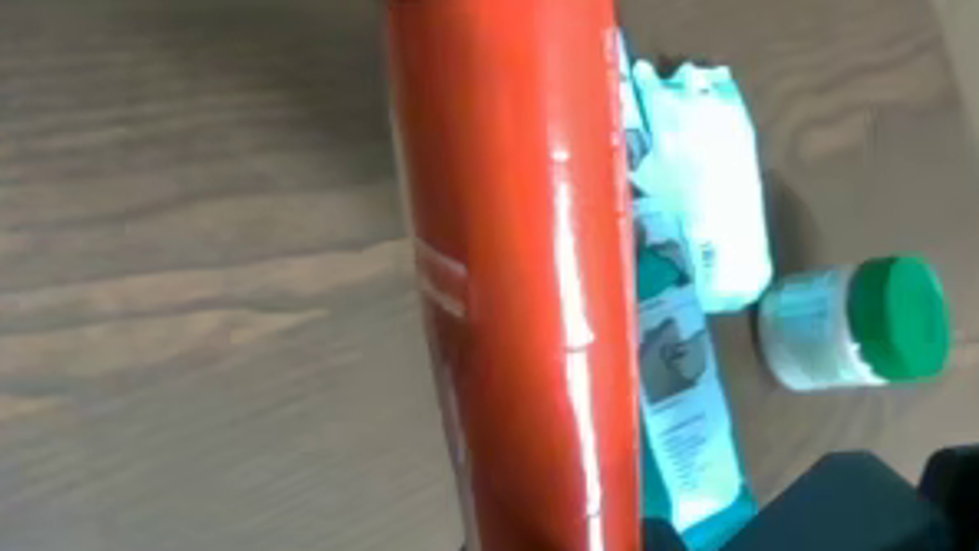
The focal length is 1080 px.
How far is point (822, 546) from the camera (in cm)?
13.7
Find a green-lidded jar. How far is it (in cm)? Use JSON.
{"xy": [852, 318], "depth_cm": 55.6}
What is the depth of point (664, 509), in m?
0.495
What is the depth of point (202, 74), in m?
0.391
